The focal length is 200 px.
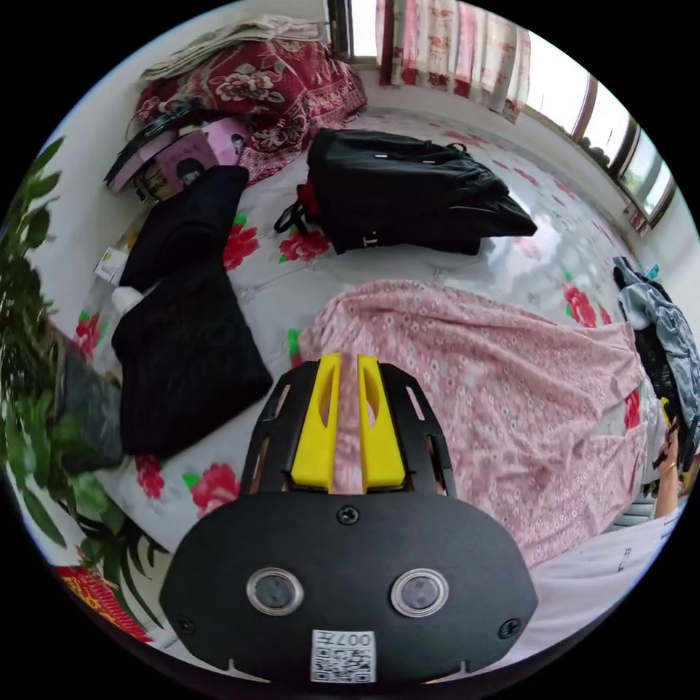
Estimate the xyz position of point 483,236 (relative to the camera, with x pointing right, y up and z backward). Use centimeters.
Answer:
(20.5, 18.3, -24.6)

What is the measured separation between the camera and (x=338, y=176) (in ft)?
0.690

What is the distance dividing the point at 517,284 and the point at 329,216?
33.5 centimetres

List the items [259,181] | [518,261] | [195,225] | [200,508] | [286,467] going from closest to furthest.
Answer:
[286,467], [200,508], [195,225], [518,261], [259,181]

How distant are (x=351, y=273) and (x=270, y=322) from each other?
13.2 cm

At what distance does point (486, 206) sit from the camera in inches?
8.80

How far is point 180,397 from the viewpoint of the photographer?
185mm

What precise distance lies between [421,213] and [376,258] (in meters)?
0.093

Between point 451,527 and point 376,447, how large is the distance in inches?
1.52

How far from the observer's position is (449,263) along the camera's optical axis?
288 millimetres

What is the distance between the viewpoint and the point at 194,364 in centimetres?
19.6

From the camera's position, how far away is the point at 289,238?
0.996 ft

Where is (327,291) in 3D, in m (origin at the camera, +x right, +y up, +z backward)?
(-0.032, 0.087, -0.269)

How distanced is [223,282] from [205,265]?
2.51 inches

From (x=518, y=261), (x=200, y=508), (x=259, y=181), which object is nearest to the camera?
(x=200, y=508)

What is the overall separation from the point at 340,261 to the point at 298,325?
0.386 feet

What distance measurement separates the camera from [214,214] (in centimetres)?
24.8

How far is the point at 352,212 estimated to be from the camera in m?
0.226

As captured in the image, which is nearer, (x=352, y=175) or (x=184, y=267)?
(x=352, y=175)

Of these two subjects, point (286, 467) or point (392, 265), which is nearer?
point (286, 467)

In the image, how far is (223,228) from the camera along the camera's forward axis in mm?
275

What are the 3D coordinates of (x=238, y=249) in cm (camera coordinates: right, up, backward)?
(-19.9, 18.6, -30.0)
